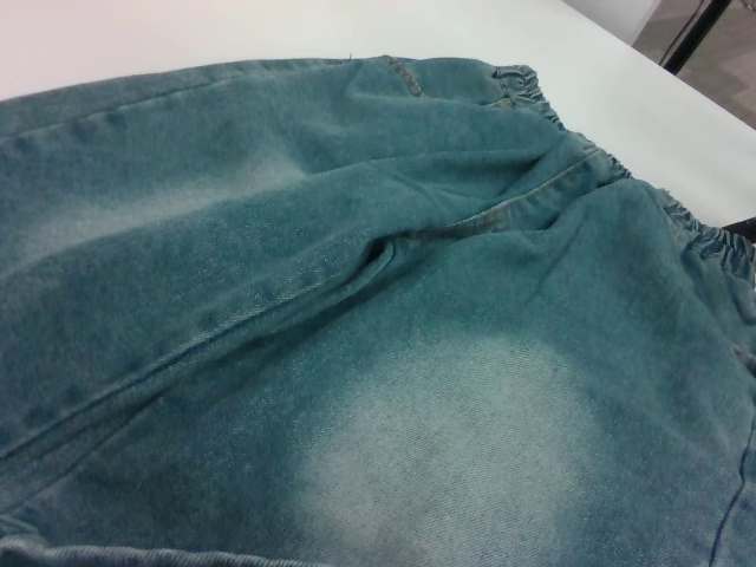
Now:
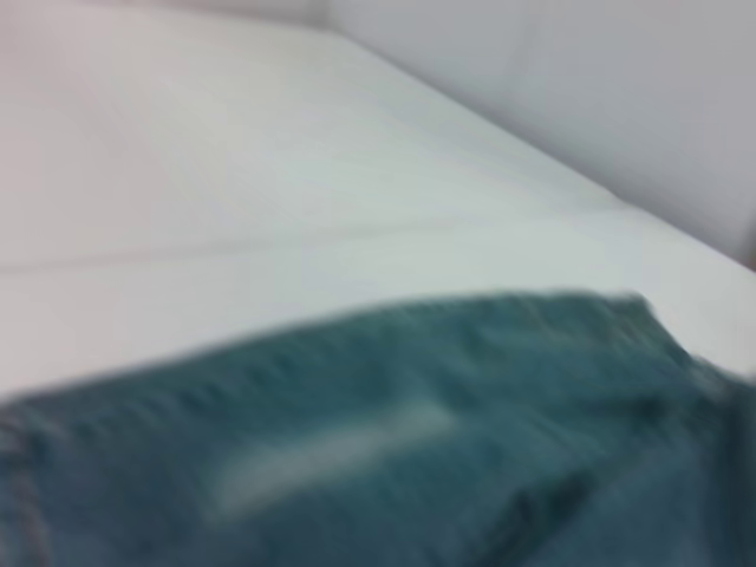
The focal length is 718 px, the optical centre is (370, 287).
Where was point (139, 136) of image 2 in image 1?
out of view
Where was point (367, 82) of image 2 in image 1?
out of view
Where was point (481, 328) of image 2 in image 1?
[348, 88]
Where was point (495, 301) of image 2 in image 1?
[366, 60]
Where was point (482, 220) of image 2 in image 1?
out of view
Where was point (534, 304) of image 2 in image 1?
[409, 65]
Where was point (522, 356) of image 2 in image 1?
[391, 115]
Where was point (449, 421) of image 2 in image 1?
[301, 173]
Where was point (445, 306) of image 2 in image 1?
[310, 63]
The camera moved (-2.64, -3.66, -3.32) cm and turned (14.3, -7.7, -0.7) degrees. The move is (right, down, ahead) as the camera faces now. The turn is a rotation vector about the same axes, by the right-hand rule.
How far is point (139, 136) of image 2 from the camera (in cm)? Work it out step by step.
In image 1: out of view, so can't triangulate
Depth by eye ≈ 61.7 cm
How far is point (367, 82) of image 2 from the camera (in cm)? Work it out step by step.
In image 1: out of view, so can't triangulate
Depth by eye ≈ 102.6 cm
